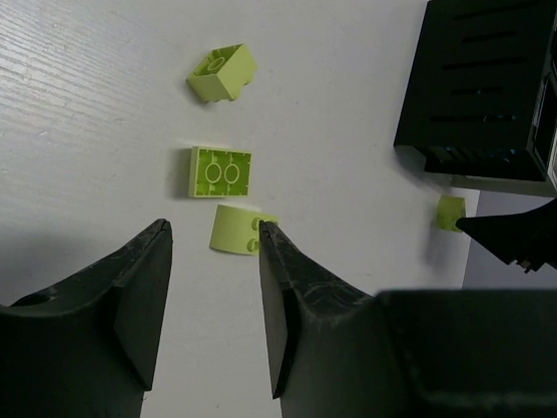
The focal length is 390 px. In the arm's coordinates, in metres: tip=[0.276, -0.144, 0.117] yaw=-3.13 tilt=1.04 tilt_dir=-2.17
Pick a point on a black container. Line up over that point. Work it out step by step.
Black container: pixel (480, 108)
Spot straight below the gripper: (92, 201)
Offset right in the image ~ 0.374 m
Offset up in the image ~ 0.070 m
Image right, in the arm's axes = (cos(yaw), sin(yaw)) = (cos(-3.13), sin(-3.13)) = (-1.000, -0.012)
Image up, in the arm's axes = (-sin(yaw), cos(yaw)) = (0.012, -1.000)
Move = offset right * image right + offset up * image up = 0.374 * (-1.000, -0.012) + 0.070 * (0.012, -1.000) = (-0.373, -0.074) m
Target = tip + move = (0.276, -0.144) + (-0.373, -0.074) = (-0.097, -0.218) m
Length of the move = sqrt((-0.373)**2 + (-0.074)**2) = 0.380 m
Lined up to begin with (within 0.02 m)? 0.380 >= 0.02, so no
